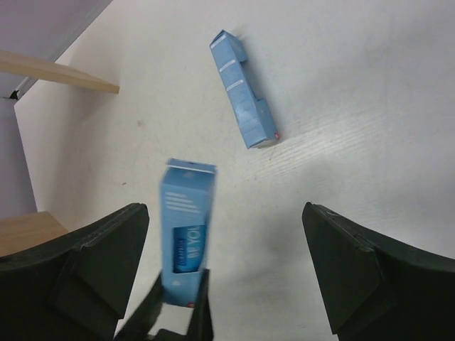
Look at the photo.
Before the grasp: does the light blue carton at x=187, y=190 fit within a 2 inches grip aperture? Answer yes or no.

Yes

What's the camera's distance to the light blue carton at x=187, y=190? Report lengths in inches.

8.2 inches

